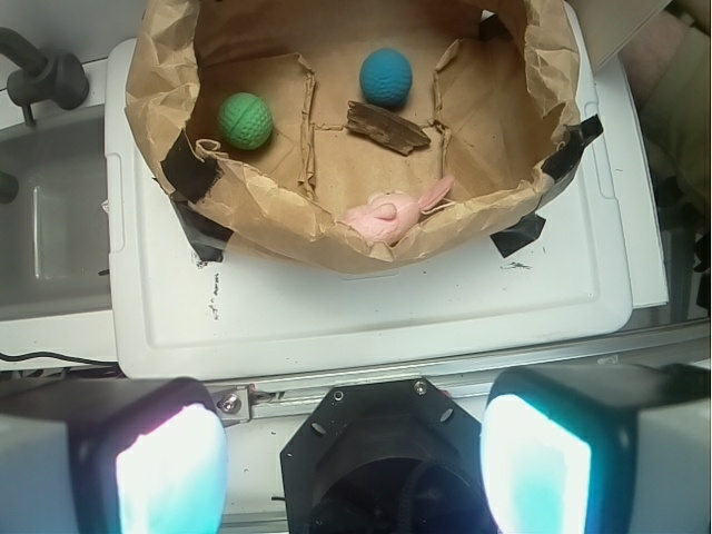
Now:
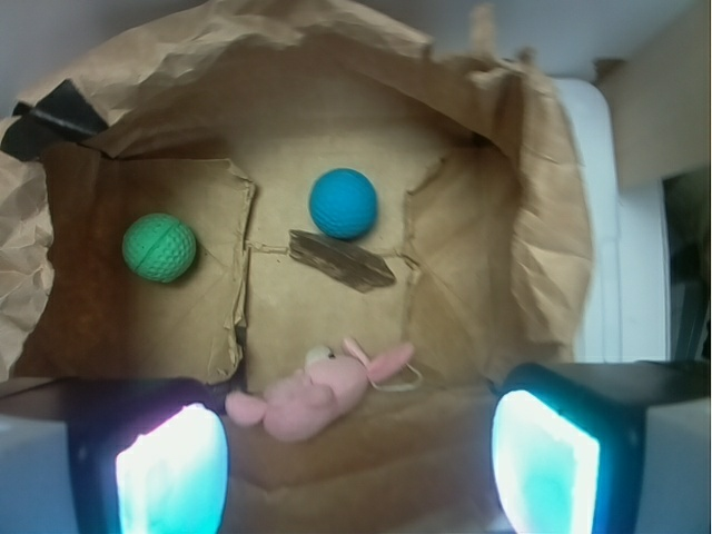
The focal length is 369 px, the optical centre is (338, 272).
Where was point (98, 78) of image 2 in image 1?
out of view
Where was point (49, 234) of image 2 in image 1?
[194, 61]
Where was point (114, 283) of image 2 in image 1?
hidden
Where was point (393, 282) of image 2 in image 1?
[429, 143]
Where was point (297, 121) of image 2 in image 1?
[344, 30]
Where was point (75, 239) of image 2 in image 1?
hidden
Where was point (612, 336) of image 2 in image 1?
[605, 178]
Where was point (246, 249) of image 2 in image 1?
[310, 127]
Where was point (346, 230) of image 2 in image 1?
[393, 95]
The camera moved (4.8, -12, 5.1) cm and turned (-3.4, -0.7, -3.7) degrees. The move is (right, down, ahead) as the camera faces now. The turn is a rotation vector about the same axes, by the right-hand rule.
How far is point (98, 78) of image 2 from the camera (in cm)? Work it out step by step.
Same point in image 1: out of view, so can't triangulate
Depth ≈ 14.0 cm
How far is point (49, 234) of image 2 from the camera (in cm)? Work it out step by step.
Same point in image 1: (194, 61)
Lens distortion: too large to triangulate
Depth ≈ 14.3 cm
